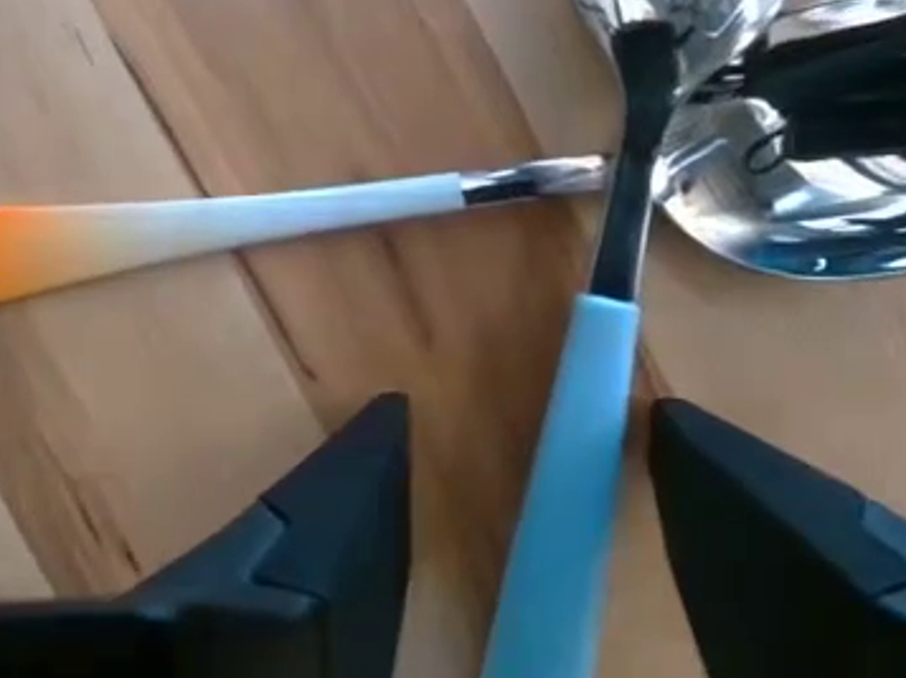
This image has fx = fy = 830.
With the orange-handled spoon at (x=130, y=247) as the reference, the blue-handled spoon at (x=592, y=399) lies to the right in the picture.
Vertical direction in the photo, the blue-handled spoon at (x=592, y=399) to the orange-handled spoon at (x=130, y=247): up.
